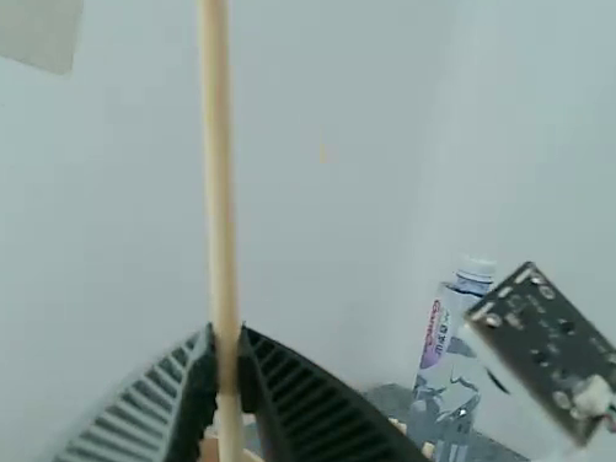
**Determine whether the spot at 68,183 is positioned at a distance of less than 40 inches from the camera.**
Yes

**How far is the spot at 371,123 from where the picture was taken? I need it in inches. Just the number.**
26.4

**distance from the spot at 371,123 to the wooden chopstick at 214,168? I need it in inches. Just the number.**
22.7

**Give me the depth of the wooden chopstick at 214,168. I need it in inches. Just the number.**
4.5

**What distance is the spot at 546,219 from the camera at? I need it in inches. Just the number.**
25.4

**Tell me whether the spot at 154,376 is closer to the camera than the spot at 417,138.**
Yes

